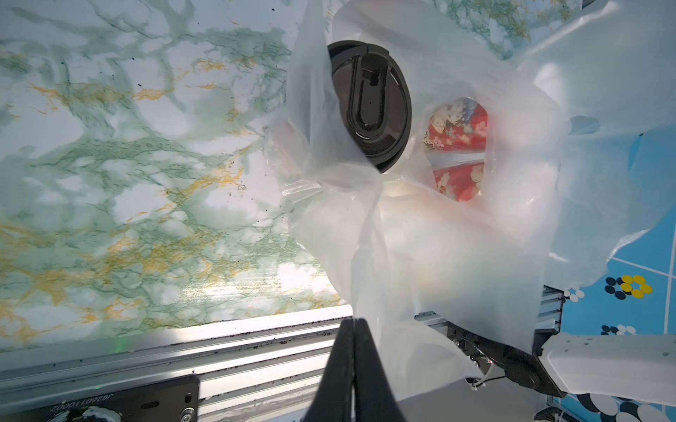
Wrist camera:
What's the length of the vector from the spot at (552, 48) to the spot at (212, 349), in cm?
48.3
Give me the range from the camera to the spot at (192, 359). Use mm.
284
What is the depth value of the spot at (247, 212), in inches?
11.7
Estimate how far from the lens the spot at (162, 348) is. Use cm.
27.0
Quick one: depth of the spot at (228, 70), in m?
0.278
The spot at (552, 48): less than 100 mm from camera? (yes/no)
no
